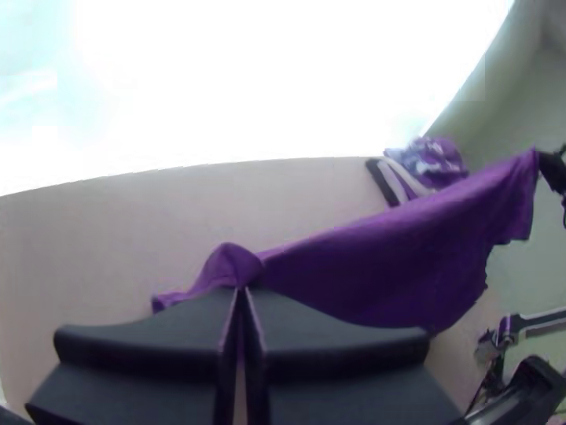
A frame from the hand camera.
- Is it the point at column 17, row 145 or the point at column 311, row 30 that's farther from the camera?
- The point at column 311, row 30
- Give the depth of the point at column 336, row 52 relative to the camera.
- 579 millimeters
- whats closer to the camera the point at column 126, row 241 or the point at column 316, row 92
- The point at column 126, row 241
